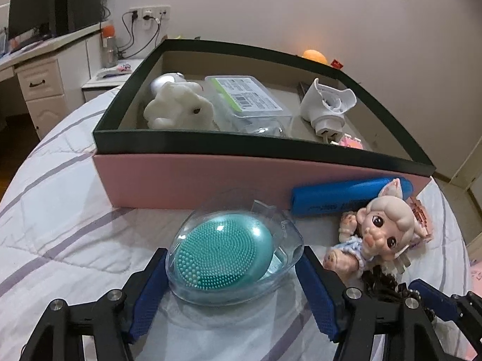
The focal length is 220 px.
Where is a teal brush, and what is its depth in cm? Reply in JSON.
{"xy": [229, 249], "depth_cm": 9.8}
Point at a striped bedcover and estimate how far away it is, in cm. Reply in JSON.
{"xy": [259, 359], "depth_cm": 8.6}
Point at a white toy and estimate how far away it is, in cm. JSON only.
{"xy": [179, 106], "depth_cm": 14.4}
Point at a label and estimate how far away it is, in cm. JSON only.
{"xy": [245, 96], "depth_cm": 17.8}
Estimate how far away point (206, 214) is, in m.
0.114
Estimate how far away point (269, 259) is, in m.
0.099
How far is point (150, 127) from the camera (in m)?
0.149
